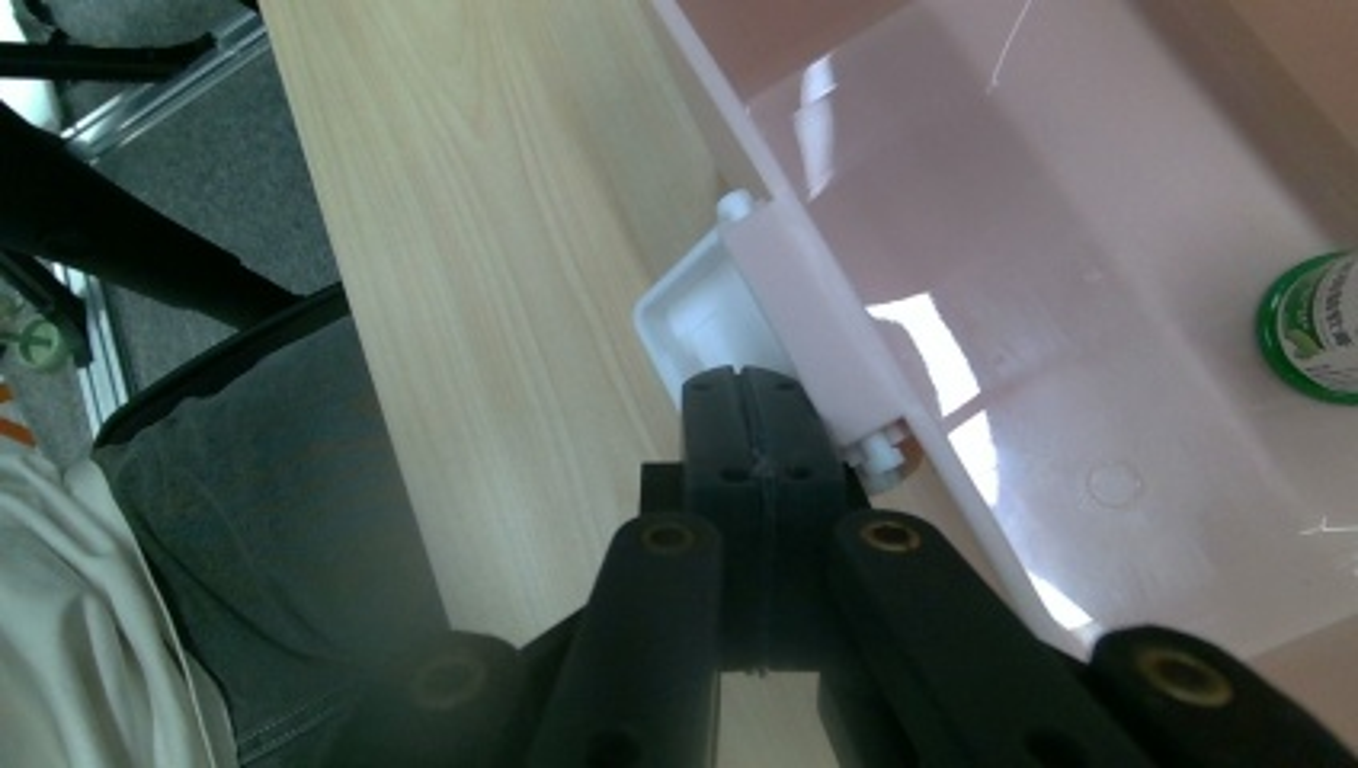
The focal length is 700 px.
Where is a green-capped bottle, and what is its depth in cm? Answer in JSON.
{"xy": [1317, 324], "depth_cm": 16.3}
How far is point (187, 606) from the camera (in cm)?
32.3
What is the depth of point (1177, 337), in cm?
18.7
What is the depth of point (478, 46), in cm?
25.6
